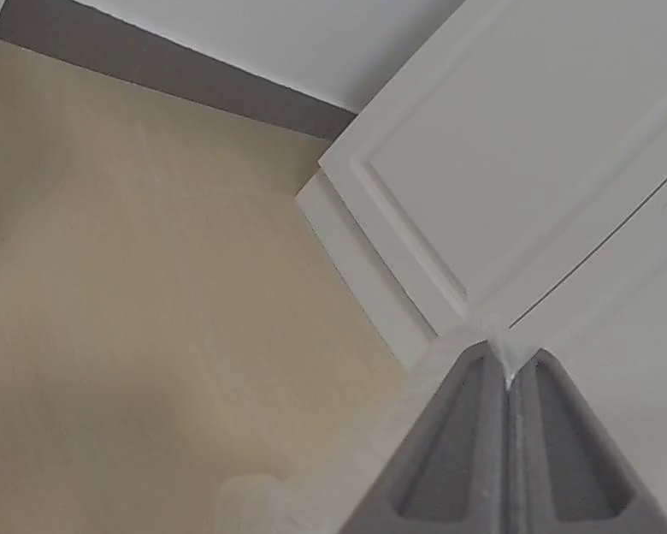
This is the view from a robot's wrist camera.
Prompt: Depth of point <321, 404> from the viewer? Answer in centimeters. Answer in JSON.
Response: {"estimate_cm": 55.2}

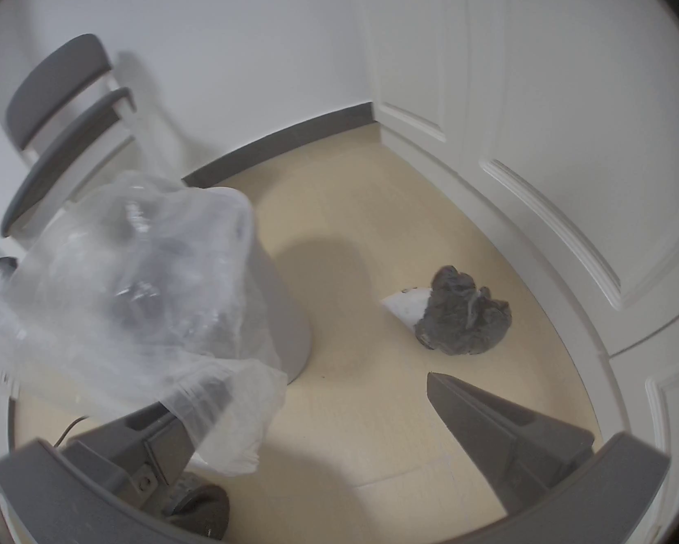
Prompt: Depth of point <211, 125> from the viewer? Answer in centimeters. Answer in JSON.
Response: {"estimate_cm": 59.3}

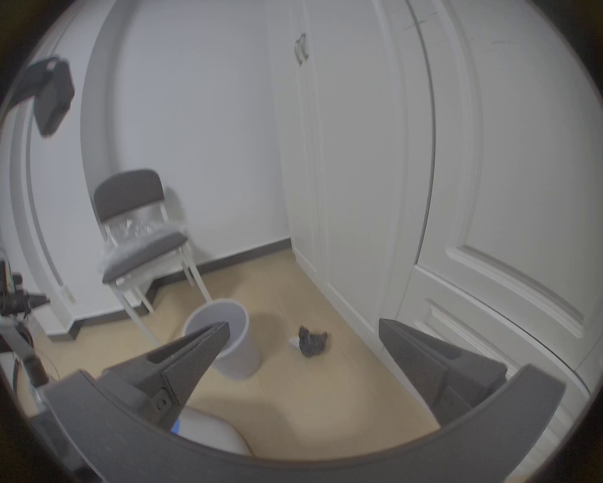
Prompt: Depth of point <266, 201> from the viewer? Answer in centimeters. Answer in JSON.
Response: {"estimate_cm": 109.6}

